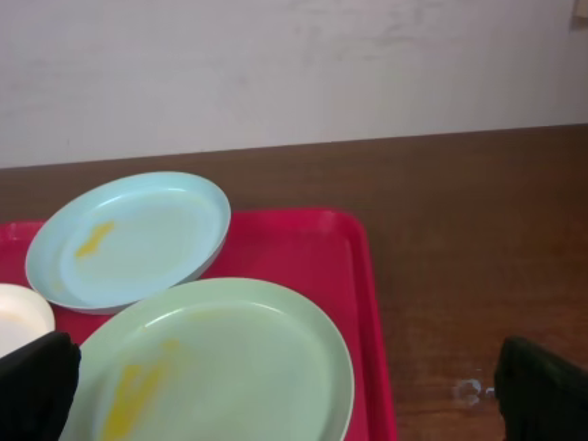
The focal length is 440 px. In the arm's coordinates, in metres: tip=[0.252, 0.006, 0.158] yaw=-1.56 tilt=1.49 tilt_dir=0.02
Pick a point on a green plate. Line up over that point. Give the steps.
Green plate: at (209, 358)
Going straight down, the gripper lands: below the image
Error right in the image ≈ -0.068 m
Error up in the image ≈ 0.143 m
Image right, in the arm's axes = (cos(yaw), sin(yaw)) = (cos(-1.56), sin(-1.56)) = (0.011, -1.000)
Image up, in the arm's axes = (-sin(yaw), cos(yaw)) = (1.000, 0.011)
Move = error right × image right + error up × image up = -0.068 × (0.011, -1.000) + 0.143 × (1.000, 0.011) = (0.142, 0.070) m
Target = tip + move = (0.252, 0.006) + (0.142, 0.070) = (0.394, 0.076) m
Length of the move = √(0.142² + 0.070²) = 0.158 m
Lined up already (within 0.02 m)? 0.158 ≥ 0.02, so no
